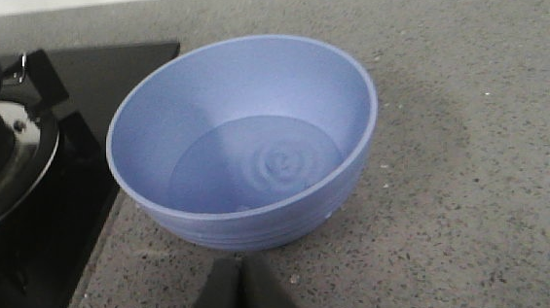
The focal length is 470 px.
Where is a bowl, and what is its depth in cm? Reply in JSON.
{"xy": [239, 144], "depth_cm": 32.8}
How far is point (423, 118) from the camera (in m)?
0.331
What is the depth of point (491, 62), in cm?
35.6
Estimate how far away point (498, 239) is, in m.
0.258
